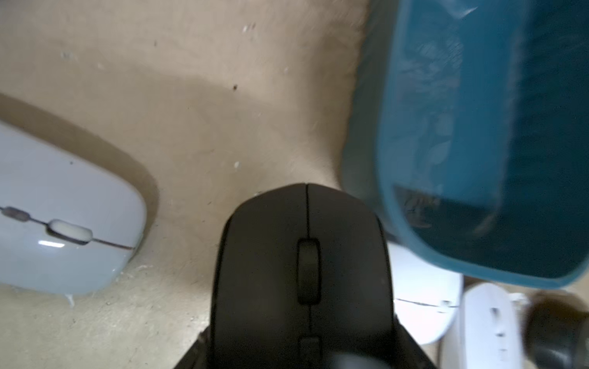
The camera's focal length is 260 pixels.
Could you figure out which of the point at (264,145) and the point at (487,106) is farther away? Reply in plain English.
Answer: It would be the point at (487,106).
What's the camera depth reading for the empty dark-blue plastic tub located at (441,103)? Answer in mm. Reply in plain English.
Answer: 191 millimeters from the camera.
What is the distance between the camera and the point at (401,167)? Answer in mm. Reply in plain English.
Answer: The point at (401,167) sits about 182 millimeters away.
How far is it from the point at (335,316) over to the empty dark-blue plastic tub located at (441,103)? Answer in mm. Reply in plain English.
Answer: Roughly 179 millimeters.
